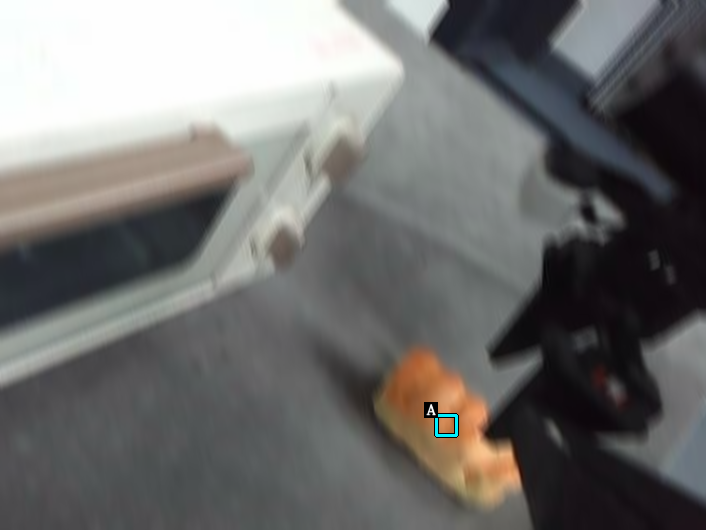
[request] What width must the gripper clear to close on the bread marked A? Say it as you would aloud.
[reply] Six centimetres
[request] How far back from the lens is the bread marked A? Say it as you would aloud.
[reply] Forty-eight centimetres
